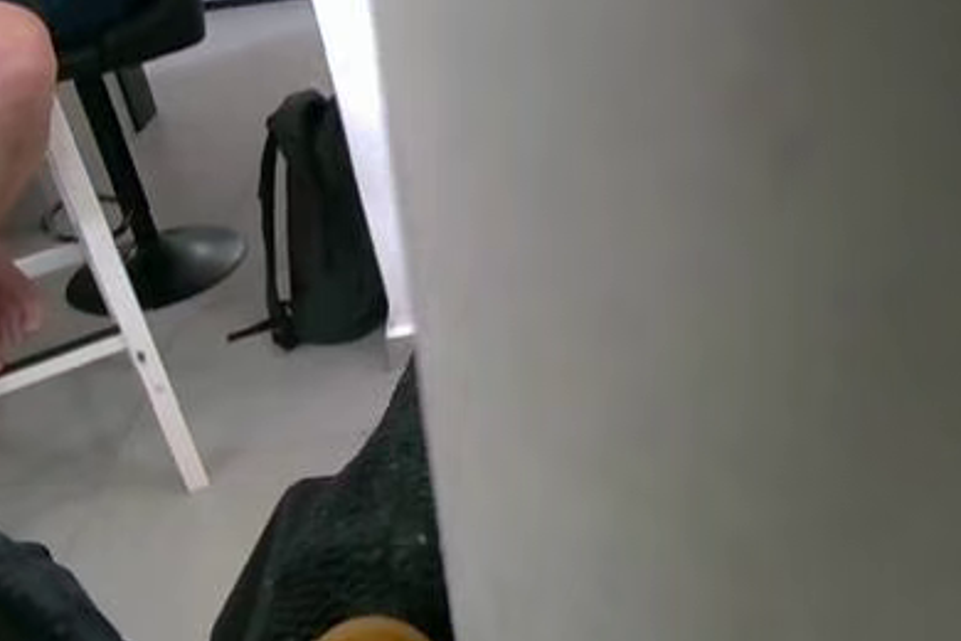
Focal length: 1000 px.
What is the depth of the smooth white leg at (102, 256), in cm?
112.4
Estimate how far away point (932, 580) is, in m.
0.053
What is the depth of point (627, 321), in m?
0.051
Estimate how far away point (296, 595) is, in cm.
6.5
